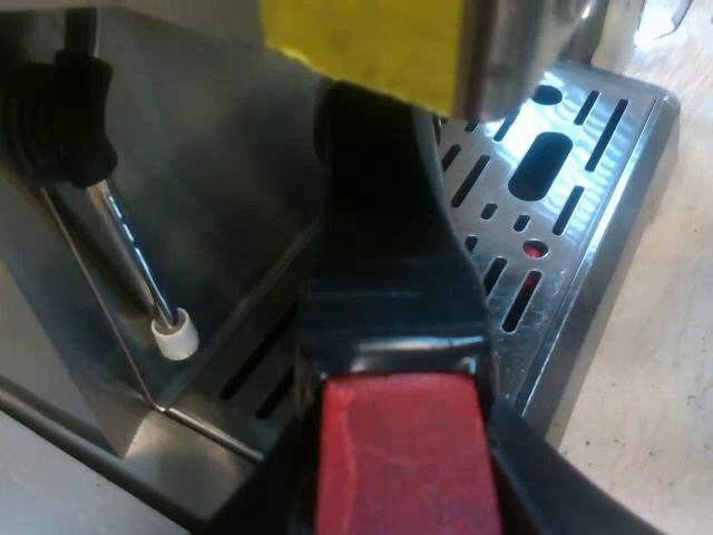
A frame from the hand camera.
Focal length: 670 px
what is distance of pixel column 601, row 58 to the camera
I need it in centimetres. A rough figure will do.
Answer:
I'd estimate 45 cm.
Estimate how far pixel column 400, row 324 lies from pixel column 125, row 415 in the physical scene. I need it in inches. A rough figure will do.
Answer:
Estimated: 7 in.
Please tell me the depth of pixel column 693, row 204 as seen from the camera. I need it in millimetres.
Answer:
Approximately 401 mm.
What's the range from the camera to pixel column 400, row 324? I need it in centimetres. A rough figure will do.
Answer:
Roughly 8 cm from the viewpoint.
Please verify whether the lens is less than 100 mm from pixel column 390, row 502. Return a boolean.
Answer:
true
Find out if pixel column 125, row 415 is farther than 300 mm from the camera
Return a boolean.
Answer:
false
